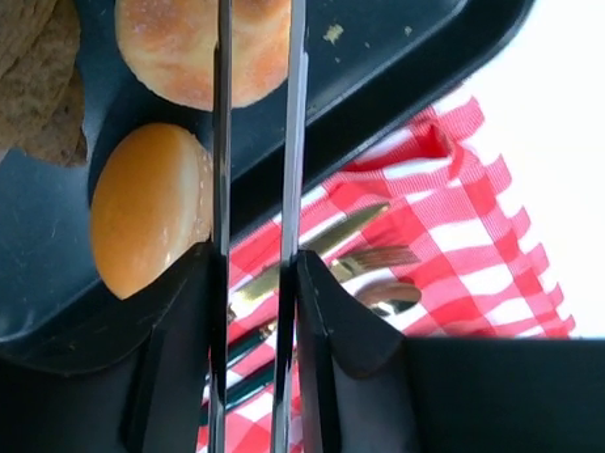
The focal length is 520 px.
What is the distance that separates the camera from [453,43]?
0.229 metres

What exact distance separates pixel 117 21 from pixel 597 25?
237 mm

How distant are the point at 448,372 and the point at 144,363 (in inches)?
2.05

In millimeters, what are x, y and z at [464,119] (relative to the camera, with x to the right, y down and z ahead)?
(79, -52, 252)

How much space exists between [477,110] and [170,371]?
0.213 m

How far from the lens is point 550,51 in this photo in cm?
26.4

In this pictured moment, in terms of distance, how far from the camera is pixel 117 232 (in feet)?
0.666

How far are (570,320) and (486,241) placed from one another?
0.187 metres

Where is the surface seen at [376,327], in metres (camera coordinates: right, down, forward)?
(0.012, 0.017, 0.088)

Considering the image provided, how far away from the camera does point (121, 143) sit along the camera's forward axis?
20.5 cm

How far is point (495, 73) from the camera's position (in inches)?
10.34

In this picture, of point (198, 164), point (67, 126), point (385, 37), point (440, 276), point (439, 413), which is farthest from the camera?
point (440, 276)

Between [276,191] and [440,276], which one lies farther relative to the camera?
[440,276]

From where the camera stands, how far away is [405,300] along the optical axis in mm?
339

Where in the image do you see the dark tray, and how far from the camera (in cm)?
(418, 37), 23.2 cm

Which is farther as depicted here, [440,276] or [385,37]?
[440,276]

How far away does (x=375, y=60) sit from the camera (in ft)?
0.765

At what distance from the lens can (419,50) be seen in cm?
23.3
